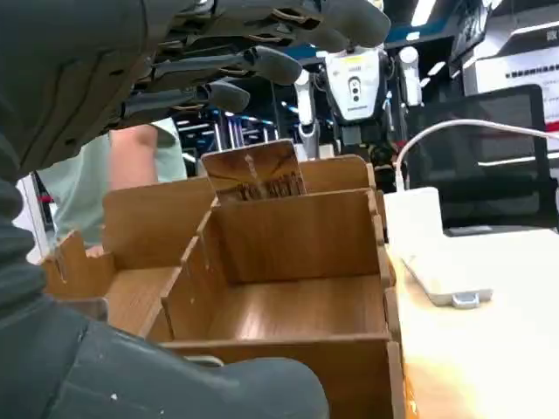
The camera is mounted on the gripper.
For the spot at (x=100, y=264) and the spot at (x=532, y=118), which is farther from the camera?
The spot at (x=532, y=118)
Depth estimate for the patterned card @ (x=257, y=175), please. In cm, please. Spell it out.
Twenty-two centimetres
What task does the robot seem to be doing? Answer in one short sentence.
The robot seems to be handling a card at a brown divided box.
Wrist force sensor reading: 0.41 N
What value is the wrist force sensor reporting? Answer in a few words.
0.41 N
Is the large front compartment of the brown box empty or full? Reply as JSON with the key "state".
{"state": "empty"}
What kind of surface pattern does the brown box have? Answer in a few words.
A wood-like grain
